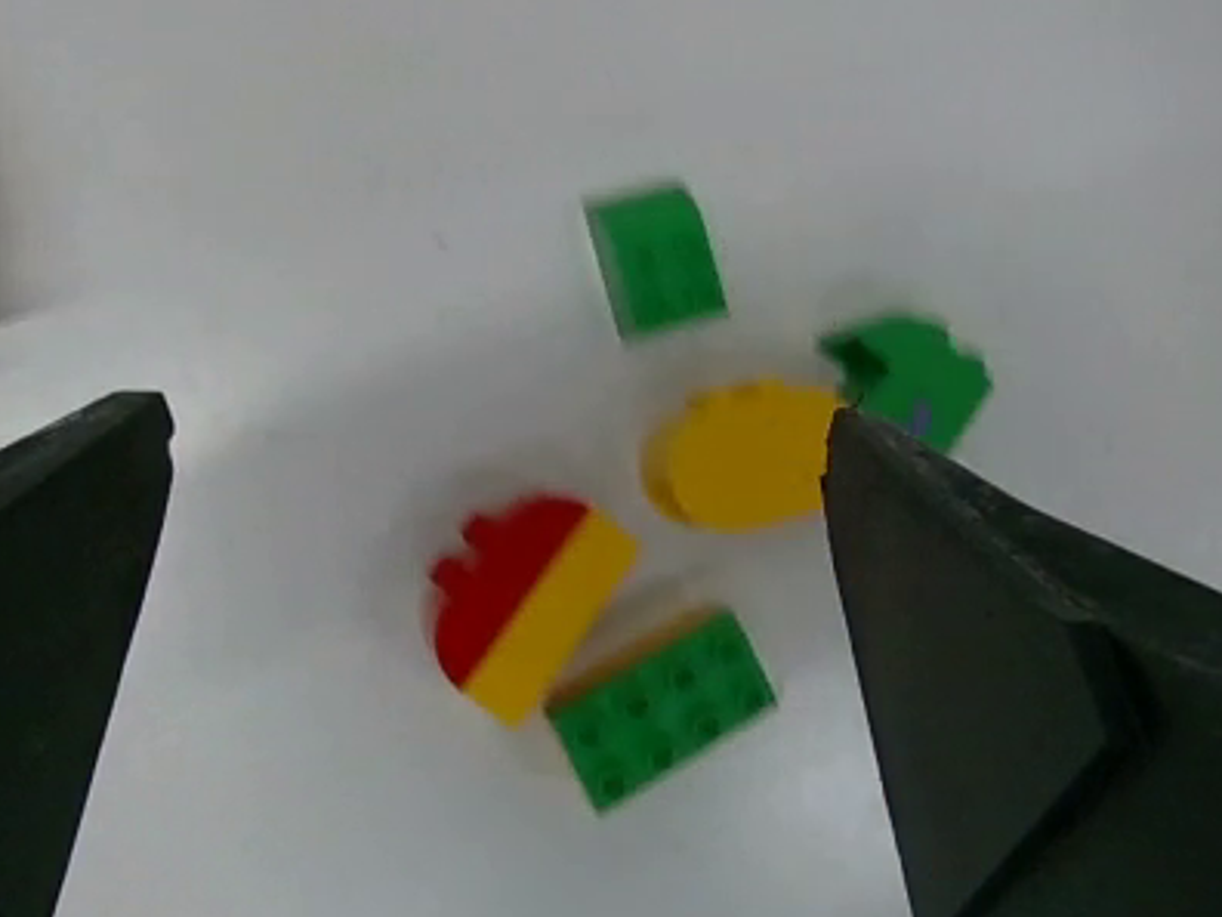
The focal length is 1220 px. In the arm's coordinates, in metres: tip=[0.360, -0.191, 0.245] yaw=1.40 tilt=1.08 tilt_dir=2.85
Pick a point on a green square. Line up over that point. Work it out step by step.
Green square: at (649, 239)
Where the gripper would land: (351, 489)
Gap right in the picture ≈ 0.088 m
Gap up in the picture ≈ 0.078 m
Picture right, in the arm's axes = (cos(yaw), sin(yaw)) = (cos(1.40), sin(1.40)) = (0.170, 0.985)
Picture up, in the arm's axes = (-sin(yaw), cos(yaw)) = (-0.985, 0.170)
Move = gap right * picture right + gap up * picture up = 0.088 * (0.170, 0.985) + 0.078 * (-0.985, 0.170) = (-0.062, 0.100) m
Target = tip + move = (0.360, -0.191) + (-0.062, 0.100) = (0.298, -0.091) m
Distance to move = sqrt((-0.062)^2 + 0.100^2) = 0.118 m
Lined up before the move (within 0.02 m)? 0.118 >= 0.02, so no
